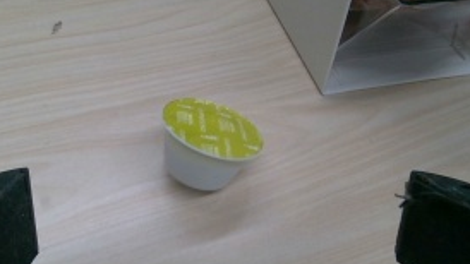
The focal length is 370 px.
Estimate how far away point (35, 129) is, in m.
0.226
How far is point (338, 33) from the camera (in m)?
0.218
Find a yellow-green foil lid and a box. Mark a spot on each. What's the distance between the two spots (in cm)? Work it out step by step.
Yellow-green foil lid: pixel (210, 127), depth ≈ 19.5 cm
Box: pixel (373, 40), depth ≈ 28.0 cm
Difference across the image ≈ 14.9 cm
Depth difference = 28.0 - 19.5 = 8.5 cm
Distance = √(difference across the image² + depth difference²) = √(14.9² + 8.5²) = 17.2 cm
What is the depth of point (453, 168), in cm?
21.9
